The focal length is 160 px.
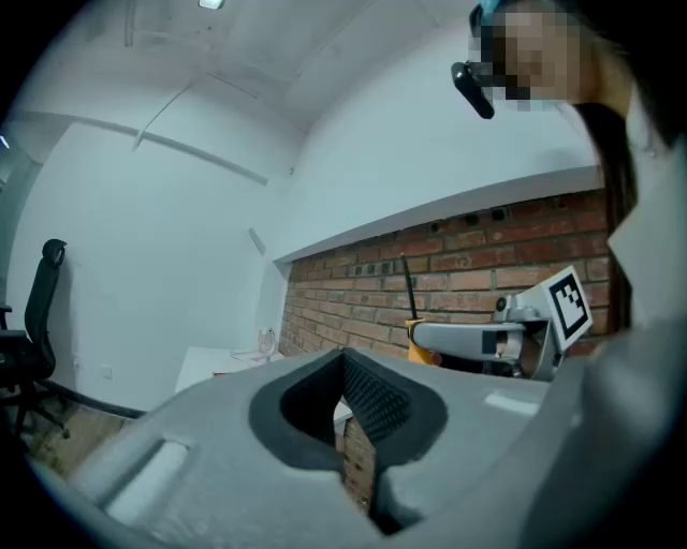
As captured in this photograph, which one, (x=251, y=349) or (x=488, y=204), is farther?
(x=251, y=349)

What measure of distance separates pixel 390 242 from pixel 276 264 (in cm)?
92.4

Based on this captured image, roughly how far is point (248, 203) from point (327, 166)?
0.783m

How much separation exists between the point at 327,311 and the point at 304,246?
0.351 metres

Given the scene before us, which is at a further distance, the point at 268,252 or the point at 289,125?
the point at 289,125

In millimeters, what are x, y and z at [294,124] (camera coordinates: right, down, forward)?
(-580, -1764, 1484)

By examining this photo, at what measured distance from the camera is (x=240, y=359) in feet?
2.606

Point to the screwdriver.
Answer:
[410, 293]

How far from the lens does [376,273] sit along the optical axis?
0.617 m

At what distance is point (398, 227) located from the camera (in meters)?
0.514

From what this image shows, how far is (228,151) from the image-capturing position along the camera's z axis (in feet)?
3.321

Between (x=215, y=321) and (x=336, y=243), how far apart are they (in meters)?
1.043

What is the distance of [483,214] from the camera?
0.369 m

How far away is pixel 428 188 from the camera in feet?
1.191

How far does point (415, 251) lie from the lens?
51.6 cm

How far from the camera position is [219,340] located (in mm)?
965

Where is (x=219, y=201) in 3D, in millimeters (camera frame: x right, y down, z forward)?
(-976, -568, 1033)

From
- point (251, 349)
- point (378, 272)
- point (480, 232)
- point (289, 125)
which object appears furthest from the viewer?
point (289, 125)
